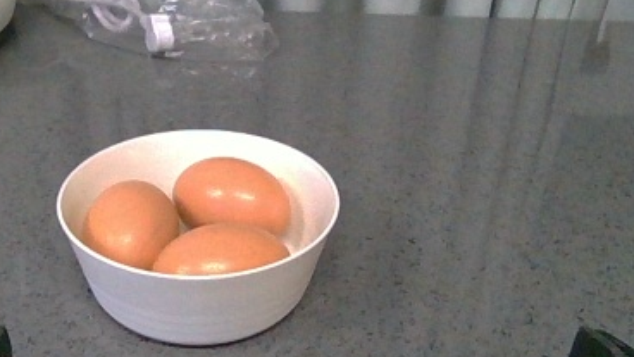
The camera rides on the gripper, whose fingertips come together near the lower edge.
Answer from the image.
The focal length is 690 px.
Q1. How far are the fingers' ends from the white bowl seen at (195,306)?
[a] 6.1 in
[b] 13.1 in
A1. a

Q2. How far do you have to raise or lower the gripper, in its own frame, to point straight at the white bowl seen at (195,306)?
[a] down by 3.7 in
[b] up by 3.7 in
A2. a

